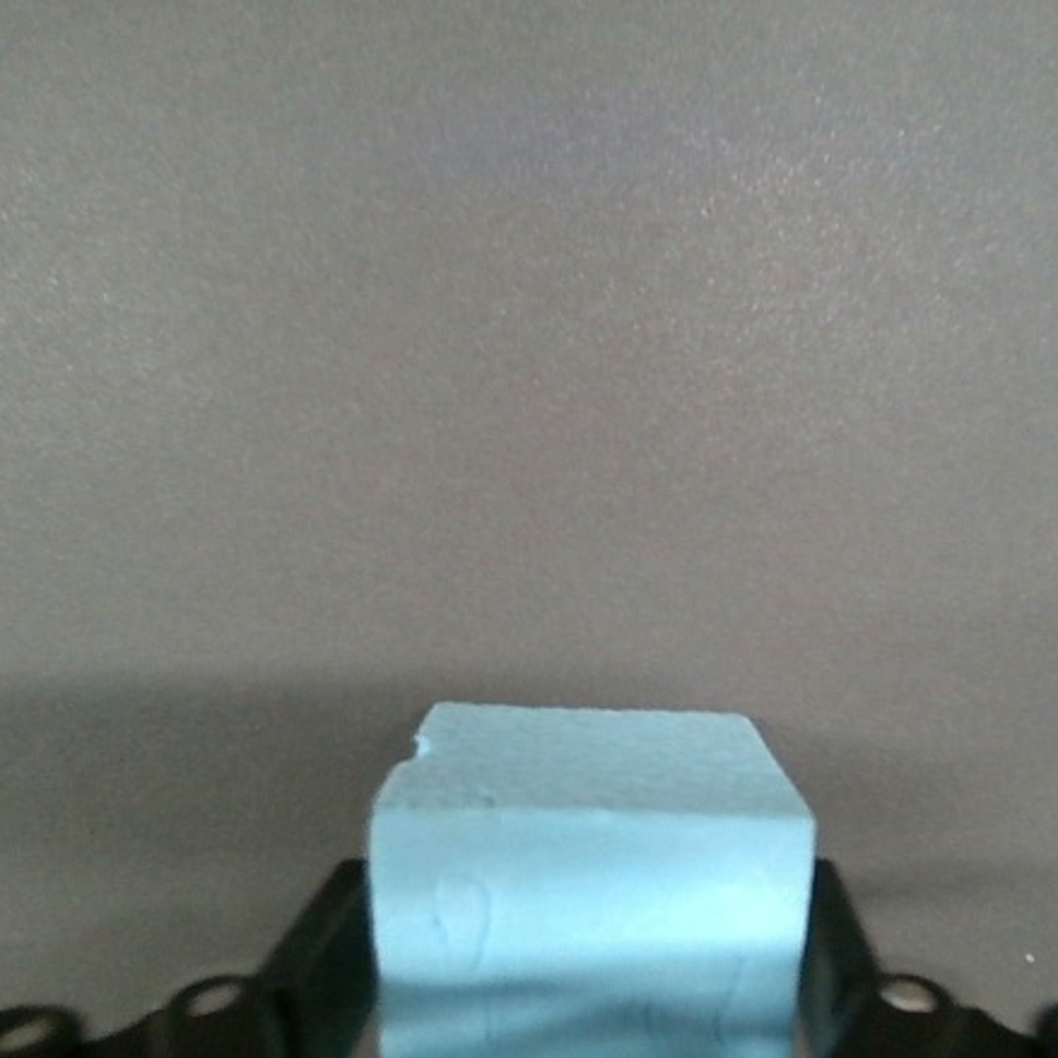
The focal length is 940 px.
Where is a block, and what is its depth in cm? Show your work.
Location: (591, 873)
Endpoints: (374, 930), (803, 930)
Apparent size = 803 − 374 = 429 px
Real size ≈ 5.9 cm
Depth = focal length × real size ÷ apparent size = 940 × 5.9 ÷ 429 = 12.9 cm
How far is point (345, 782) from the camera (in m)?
0.17
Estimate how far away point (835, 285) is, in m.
0.17
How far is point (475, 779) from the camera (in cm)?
13.4
